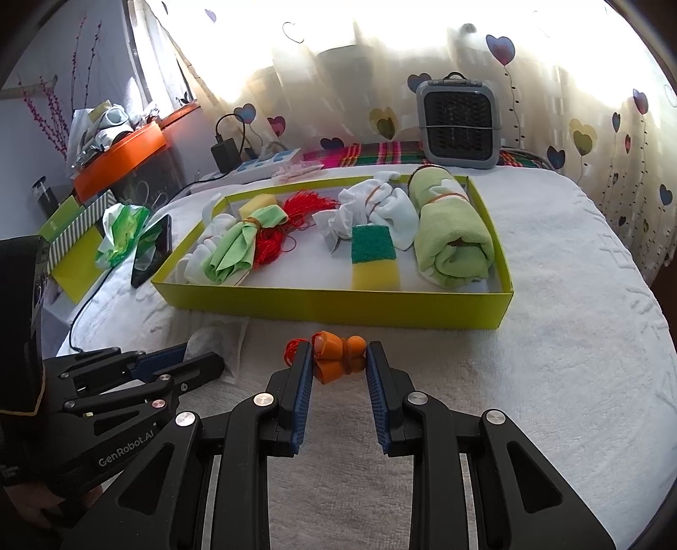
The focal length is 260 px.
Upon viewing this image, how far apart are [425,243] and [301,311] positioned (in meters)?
0.087

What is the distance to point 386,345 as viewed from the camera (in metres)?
0.150

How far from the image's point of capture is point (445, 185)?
17.6 centimetres

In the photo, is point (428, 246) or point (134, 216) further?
point (134, 216)

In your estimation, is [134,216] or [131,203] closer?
[134,216]

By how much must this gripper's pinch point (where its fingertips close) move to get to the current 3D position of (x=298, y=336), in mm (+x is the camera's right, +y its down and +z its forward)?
(-26, -2, 39)

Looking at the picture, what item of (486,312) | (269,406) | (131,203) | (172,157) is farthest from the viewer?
(172,157)

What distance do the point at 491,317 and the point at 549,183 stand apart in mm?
272

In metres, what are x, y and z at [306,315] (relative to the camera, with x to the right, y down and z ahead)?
(-0.019, 0.020, 0.165)

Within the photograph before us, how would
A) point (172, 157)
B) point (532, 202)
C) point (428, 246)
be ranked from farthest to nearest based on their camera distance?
point (172, 157), point (532, 202), point (428, 246)

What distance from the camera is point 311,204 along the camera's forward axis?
24.0 centimetres

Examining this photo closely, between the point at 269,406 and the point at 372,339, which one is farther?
the point at 372,339

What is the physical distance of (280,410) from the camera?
74 mm

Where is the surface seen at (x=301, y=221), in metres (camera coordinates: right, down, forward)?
(-0.033, -0.058, 0.236)

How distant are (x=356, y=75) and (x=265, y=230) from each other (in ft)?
1.222

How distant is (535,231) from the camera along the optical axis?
0.613ft

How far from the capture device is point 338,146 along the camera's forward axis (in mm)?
479

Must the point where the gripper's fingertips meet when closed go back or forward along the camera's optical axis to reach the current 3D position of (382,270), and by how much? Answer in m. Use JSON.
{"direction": "forward", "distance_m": 0.034}

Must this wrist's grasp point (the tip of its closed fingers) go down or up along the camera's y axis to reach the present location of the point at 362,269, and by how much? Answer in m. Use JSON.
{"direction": "up", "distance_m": 0.045}

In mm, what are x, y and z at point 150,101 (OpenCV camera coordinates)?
(-498, -487, 429)

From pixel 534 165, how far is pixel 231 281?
47.3cm

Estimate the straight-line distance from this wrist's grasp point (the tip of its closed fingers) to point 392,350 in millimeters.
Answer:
37

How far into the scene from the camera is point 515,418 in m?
0.098

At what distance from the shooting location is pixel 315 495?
0.096m

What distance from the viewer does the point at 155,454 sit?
47mm

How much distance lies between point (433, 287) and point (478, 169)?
24.8cm

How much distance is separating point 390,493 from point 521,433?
0.072 metres
